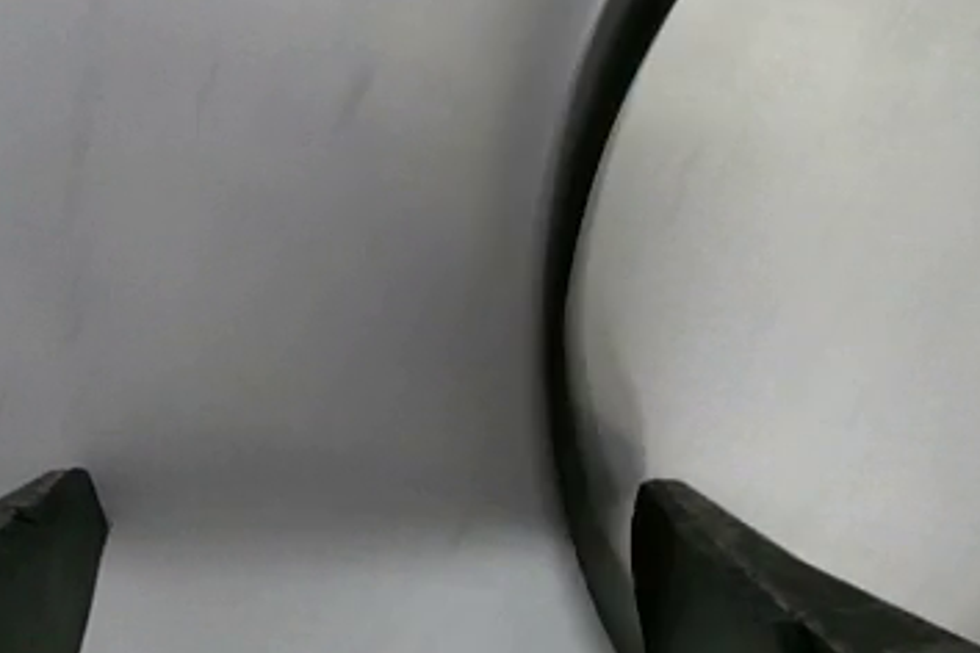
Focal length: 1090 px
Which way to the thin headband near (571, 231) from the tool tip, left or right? right
